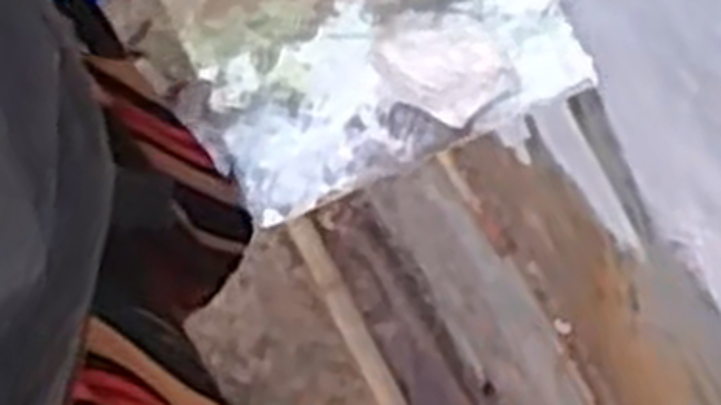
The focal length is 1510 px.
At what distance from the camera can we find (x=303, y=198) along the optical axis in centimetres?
47.8

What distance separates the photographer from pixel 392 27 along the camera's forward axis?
47.5 centimetres

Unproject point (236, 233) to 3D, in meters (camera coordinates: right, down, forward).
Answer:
(-0.106, 0.026, 1.312)

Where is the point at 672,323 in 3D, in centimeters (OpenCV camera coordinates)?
(20.9, 8.1, 100.5)

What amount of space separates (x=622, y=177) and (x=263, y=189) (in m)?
0.484

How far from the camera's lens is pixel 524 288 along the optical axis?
4.398 ft

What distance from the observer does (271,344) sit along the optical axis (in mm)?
1397

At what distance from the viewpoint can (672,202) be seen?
0.859 m

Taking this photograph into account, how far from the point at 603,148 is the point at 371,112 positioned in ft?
1.526

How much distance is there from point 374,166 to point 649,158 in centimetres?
41.4

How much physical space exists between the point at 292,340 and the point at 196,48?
3.072 feet

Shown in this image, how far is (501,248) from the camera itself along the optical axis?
4.454 ft

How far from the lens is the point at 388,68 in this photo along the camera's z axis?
47.4cm

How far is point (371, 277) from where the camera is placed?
137.9cm

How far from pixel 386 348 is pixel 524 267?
0.476 feet

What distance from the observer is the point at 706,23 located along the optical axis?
0.658 metres

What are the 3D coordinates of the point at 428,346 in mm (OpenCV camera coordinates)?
(62, 130, 1367)

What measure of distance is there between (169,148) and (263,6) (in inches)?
25.05
